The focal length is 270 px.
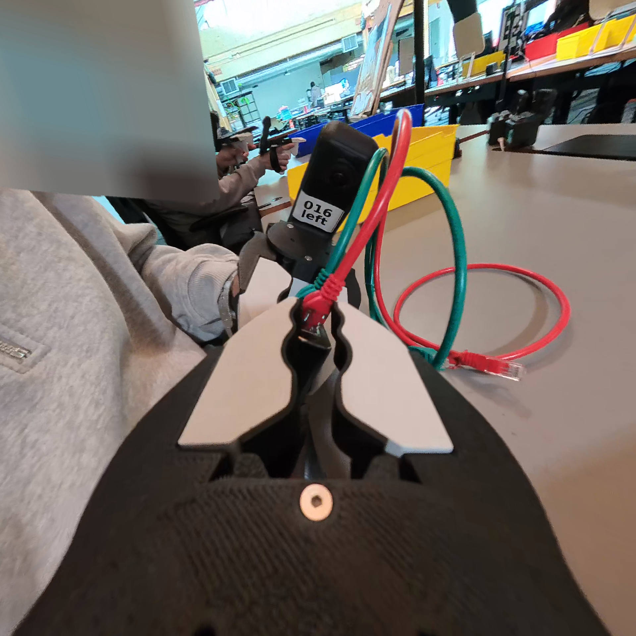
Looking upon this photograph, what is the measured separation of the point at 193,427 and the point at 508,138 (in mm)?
839

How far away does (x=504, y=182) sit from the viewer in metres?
0.48

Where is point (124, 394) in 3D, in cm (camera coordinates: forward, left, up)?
(20.5, 14.9, -5.8)

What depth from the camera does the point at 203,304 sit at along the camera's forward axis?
1.098ft

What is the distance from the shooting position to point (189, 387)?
79 mm

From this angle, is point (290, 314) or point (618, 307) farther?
point (618, 307)

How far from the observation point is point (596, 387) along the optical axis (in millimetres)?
184

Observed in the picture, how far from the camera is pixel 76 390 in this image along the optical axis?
0.544 ft

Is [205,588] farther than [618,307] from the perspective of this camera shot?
No

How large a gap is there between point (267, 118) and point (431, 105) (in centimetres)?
258.5

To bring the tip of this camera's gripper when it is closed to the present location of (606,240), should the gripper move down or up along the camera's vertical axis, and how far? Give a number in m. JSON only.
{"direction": "up", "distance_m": 0.079}

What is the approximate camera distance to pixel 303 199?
8.50 inches

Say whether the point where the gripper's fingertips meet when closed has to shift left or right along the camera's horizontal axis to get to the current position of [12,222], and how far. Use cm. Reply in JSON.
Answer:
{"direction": "left", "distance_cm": 21.6}

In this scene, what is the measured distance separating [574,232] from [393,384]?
0.39 metres

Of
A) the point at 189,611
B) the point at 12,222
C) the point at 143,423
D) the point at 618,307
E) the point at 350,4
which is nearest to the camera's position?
the point at 189,611

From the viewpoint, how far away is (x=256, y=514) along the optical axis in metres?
0.05

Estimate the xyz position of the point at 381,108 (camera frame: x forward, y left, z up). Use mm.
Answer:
(3065, -733, 2403)

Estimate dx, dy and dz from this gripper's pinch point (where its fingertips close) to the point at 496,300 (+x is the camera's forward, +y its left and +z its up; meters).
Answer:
(0.126, -0.182, 0.011)

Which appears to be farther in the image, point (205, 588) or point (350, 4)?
point (350, 4)

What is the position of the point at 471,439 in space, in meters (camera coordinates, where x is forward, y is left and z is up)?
(0.067, -0.038, -0.030)

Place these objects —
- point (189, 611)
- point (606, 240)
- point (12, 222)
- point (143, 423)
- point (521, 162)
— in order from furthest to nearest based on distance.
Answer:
point (521, 162) → point (606, 240) → point (12, 222) → point (143, 423) → point (189, 611)

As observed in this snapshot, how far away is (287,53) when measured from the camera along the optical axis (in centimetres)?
497.9

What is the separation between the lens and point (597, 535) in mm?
133

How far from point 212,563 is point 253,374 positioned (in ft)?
0.15

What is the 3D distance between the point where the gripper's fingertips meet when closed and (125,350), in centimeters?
19.0

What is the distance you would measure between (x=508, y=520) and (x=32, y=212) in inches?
12.57

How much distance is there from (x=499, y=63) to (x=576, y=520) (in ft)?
10.25
